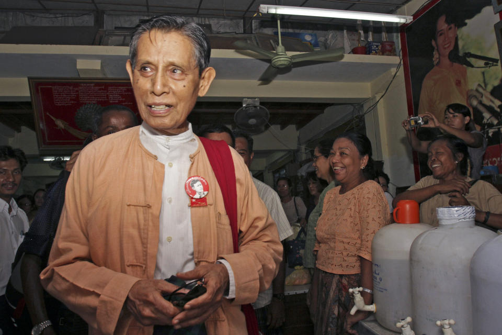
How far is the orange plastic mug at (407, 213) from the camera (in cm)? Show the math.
Endpoints: (392, 212), (419, 212)
Actual size ≈ 12.3 cm
Size in pixels = 419 - 392 = 27 px
Focal length ≈ 360 px
Depth = focal length · actual size / size in pixels = 360 · 12.3 / 27 = 164.0 cm
